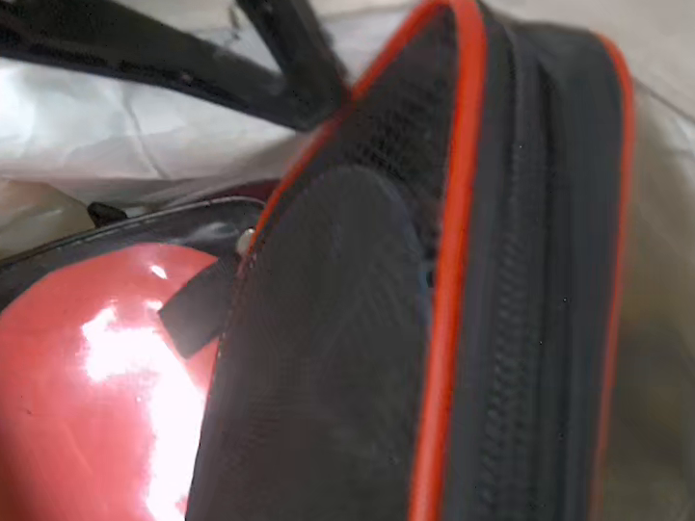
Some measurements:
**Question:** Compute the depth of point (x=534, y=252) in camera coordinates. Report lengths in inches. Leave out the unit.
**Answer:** 3.3

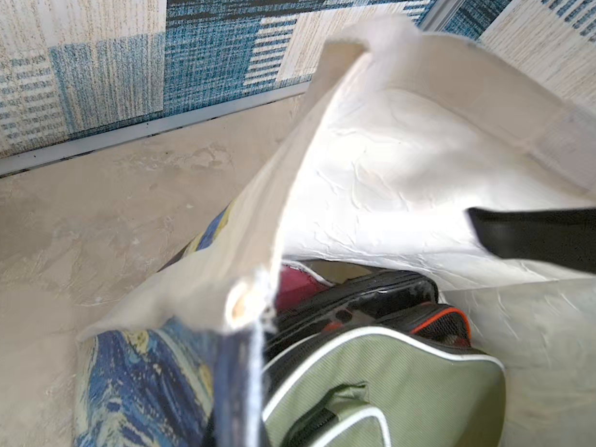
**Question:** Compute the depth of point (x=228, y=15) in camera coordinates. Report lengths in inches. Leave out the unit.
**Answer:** 15.3

